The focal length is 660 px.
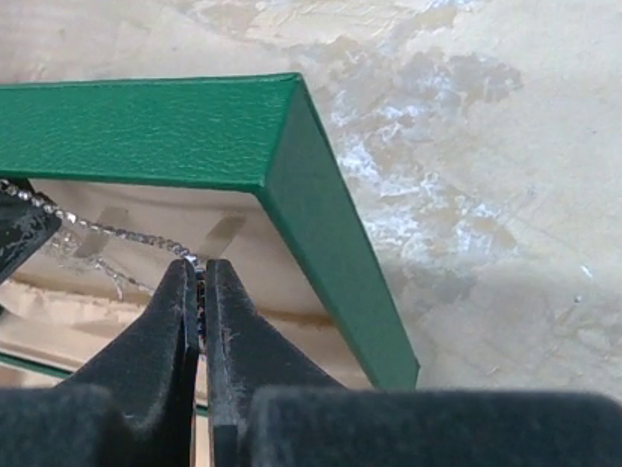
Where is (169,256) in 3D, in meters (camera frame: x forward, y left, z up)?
(0.209, 0.046, -0.008)

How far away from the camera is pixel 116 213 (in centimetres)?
18.6

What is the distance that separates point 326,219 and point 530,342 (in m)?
0.185

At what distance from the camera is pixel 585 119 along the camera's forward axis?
326mm

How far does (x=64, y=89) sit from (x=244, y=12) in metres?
0.271

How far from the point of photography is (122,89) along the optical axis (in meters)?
0.152

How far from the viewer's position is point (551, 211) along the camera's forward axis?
1.053ft

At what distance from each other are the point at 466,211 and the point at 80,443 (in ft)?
1.030

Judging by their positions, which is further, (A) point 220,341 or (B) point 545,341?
(B) point 545,341

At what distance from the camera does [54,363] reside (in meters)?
0.318

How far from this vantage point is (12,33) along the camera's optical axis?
48.1 centimetres

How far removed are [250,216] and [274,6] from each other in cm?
27.7

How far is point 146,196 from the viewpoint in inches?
6.51

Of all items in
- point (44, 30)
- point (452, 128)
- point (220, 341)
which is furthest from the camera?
point (44, 30)

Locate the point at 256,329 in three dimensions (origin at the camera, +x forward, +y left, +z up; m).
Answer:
(0.101, 0.009, -0.015)

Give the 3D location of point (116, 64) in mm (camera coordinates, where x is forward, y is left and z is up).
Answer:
(434, 134, 117)

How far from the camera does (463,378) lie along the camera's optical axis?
31.6 centimetres

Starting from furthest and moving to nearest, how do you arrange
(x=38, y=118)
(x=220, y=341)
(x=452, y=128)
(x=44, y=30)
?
(x=44, y=30)
(x=452, y=128)
(x=38, y=118)
(x=220, y=341)

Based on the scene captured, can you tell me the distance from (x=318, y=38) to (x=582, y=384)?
0.742 feet

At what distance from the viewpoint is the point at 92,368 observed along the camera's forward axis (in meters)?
0.084

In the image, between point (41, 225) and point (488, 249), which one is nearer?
point (41, 225)

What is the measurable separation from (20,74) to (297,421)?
502 mm

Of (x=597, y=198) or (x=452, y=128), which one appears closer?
(x=597, y=198)
